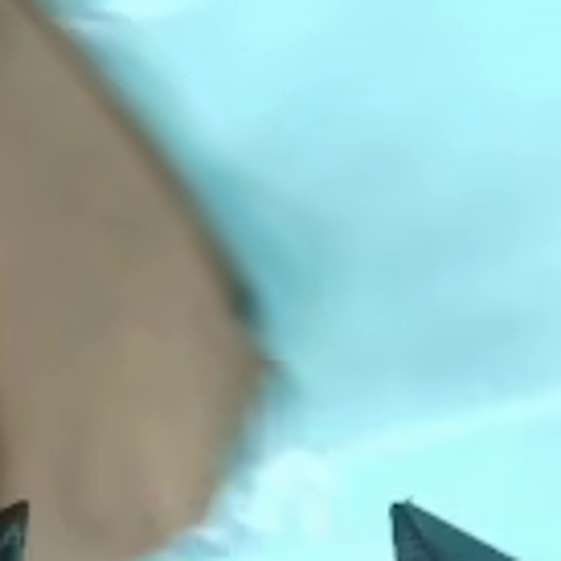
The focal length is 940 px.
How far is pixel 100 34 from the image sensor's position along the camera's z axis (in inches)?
8.04

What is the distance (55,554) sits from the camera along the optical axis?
0.255m

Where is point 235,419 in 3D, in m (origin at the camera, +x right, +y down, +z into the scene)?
(-0.010, 0.032, 0.214)

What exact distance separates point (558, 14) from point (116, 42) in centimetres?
9.1

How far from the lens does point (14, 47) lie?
0.707ft

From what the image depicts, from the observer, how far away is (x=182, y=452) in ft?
0.734

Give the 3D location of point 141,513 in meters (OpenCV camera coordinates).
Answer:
(-0.036, 0.060, 0.235)

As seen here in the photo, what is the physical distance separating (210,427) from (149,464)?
23 mm

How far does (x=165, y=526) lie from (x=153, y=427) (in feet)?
0.090

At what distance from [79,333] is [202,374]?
3.5 centimetres

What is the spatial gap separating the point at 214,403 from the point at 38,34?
3.64 inches

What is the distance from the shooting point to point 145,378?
0.731 feet

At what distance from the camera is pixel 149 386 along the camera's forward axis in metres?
0.223

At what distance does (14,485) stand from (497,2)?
17.6 centimetres

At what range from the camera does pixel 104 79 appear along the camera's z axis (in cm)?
20.6

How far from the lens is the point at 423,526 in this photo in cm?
17.9

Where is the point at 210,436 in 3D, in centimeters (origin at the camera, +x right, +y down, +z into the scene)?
(-1.6, 3.7, 21.9)

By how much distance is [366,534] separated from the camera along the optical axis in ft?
0.676
